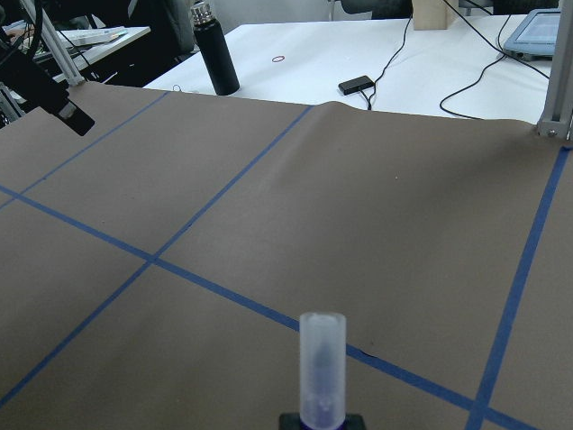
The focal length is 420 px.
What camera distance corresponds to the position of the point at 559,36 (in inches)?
17.62

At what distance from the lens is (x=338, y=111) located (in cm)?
71.2

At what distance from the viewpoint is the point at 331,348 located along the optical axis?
0.15 meters

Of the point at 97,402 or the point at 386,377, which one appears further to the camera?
the point at 97,402

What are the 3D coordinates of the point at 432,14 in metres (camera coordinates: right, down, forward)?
(0.393, -0.541, 1.121)

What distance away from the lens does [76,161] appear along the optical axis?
2.675ft

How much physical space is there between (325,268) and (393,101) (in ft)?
1.89

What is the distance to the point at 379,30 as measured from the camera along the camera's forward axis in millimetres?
1236

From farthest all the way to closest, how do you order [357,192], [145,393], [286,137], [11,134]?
[11,134] → [286,137] → [357,192] → [145,393]

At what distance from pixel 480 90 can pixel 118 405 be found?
0.85m

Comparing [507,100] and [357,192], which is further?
[507,100]

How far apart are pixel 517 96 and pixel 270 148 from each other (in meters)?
0.51

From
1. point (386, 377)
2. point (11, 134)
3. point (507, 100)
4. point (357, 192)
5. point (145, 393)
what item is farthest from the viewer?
point (11, 134)

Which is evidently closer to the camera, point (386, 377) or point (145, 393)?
point (386, 377)

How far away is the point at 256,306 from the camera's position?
1.458 ft

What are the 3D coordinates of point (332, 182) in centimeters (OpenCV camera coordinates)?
(6.4, -4.5, 57.1)

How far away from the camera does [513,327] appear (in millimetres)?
360

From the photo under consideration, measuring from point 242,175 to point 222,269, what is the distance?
0.19m

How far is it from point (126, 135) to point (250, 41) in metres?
0.77

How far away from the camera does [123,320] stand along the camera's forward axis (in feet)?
1.55

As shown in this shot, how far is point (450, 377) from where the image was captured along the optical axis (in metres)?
0.34

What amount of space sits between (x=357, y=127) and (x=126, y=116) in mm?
546

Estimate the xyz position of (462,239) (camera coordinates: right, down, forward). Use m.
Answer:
(0.188, 0.026, 0.444)
